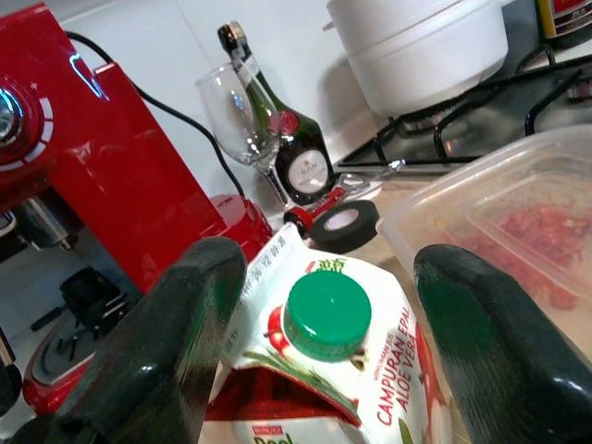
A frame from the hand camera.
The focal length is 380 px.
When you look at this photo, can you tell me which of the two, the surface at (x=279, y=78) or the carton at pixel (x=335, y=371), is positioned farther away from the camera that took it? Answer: surface at (x=279, y=78)
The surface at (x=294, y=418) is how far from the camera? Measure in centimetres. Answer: 10.4
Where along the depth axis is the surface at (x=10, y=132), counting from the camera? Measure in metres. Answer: 0.252
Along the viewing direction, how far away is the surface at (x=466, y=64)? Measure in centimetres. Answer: 43.6
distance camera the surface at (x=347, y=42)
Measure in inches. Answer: 19.2
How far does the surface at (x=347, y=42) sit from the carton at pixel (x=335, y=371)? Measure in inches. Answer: 18.8
